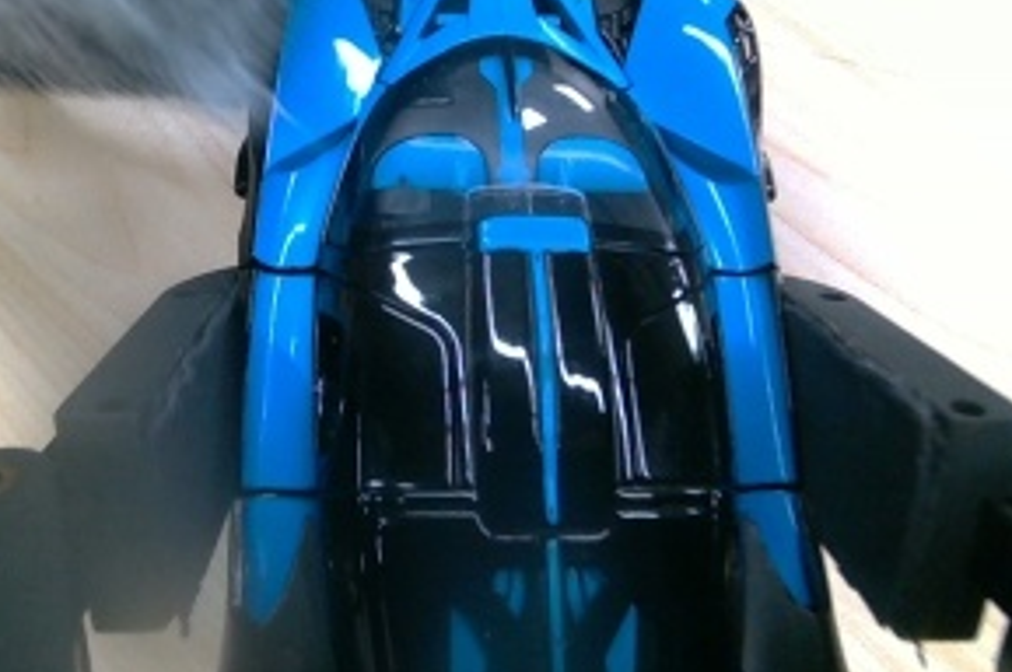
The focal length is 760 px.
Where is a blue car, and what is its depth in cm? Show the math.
Position in the image: (520, 523)
Opposite edges: (250, 295), (775, 295)
Apparent size = 775 - 250 = 525 px
Real size ~ 5.5 cm
Distance = focal length * real size / apparent size = 760 * 5.5 / 525 = 8.0 cm
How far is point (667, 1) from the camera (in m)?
0.091
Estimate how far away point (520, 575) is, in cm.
7.2
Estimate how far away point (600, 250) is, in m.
0.080
